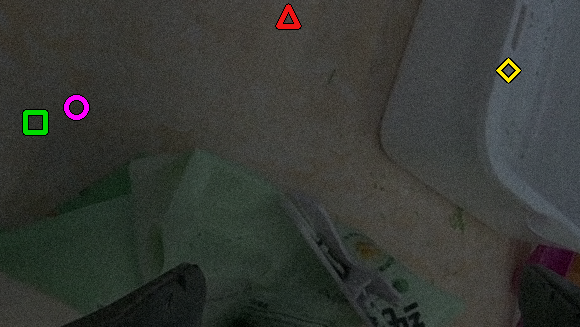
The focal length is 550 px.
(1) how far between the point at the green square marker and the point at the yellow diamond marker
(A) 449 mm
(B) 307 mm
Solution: B
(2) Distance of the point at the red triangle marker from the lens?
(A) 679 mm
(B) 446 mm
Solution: B
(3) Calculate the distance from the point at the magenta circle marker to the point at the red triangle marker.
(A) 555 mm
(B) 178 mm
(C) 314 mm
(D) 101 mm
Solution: B
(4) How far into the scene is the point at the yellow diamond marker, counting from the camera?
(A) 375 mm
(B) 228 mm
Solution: A
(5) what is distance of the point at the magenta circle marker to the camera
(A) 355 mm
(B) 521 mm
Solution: A
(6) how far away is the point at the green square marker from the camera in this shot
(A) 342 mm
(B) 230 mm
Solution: A
